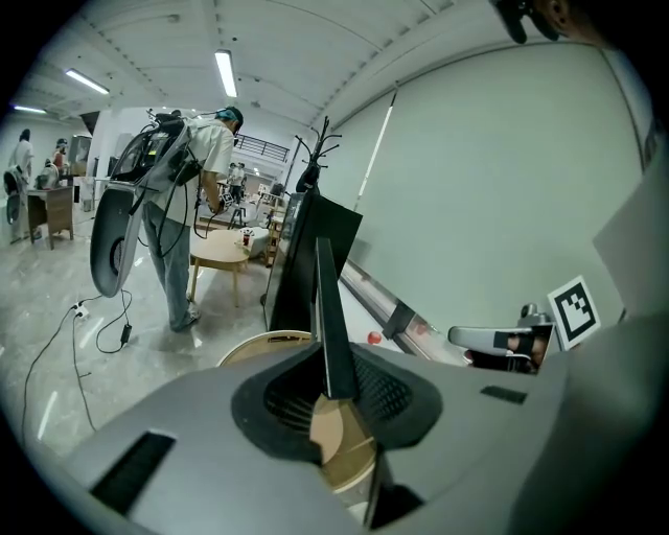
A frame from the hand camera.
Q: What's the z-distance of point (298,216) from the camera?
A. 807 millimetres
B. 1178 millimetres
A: A. 807 millimetres
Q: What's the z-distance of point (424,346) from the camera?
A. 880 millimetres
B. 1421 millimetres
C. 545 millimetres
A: A. 880 millimetres
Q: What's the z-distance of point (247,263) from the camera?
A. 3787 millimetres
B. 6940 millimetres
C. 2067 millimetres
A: C. 2067 millimetres
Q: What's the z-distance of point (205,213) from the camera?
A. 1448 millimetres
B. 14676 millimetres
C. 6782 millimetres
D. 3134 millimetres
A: D. 3134 millimetres
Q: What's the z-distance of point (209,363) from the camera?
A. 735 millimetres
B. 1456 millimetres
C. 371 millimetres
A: A. 735 millimetres
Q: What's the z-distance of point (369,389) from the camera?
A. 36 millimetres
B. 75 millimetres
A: B. 75 millimetres
